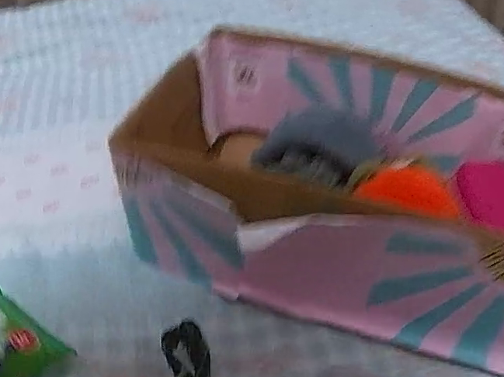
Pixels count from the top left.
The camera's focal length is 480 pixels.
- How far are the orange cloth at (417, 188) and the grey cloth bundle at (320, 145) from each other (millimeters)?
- Approx. 69 millimeters.
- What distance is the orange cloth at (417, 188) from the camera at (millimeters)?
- Approx. 265 millimeters.
